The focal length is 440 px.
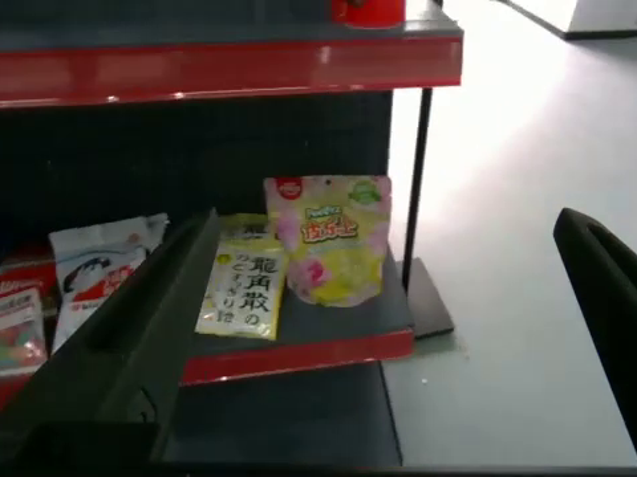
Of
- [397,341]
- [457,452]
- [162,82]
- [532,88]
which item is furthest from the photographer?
[532,88]

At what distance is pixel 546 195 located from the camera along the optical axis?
1.654m

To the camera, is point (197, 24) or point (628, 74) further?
point (628, 74)

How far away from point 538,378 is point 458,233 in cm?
55.2

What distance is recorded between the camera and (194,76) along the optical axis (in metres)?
0.348

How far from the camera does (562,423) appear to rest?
1045 millimetres

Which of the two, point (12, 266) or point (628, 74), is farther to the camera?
point (628, 74)

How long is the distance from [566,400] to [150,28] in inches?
47.85

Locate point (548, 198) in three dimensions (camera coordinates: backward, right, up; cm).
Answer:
(-164.8, 90.6, 15.8)

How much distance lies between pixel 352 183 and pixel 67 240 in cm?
47.3

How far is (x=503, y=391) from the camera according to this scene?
110.3 cm

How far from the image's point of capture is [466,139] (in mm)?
1900

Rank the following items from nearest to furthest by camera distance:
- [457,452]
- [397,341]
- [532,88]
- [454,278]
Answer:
[397,341] → [457,452] → [454,278] → [532,88]

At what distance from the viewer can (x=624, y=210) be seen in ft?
5.308

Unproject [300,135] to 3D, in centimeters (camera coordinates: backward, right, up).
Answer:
(-76.1, -2.8, 17.7)

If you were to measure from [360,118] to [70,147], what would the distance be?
474mm

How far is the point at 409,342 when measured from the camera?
25.62 inches

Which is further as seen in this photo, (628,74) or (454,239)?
(628,74)

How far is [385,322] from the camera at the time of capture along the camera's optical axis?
65.9 centimetres

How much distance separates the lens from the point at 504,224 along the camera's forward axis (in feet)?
5.048

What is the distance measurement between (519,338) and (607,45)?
2.426 m

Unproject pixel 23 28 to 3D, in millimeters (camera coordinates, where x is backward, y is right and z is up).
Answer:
(-381, -241, 173)

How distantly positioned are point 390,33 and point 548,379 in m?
1.101
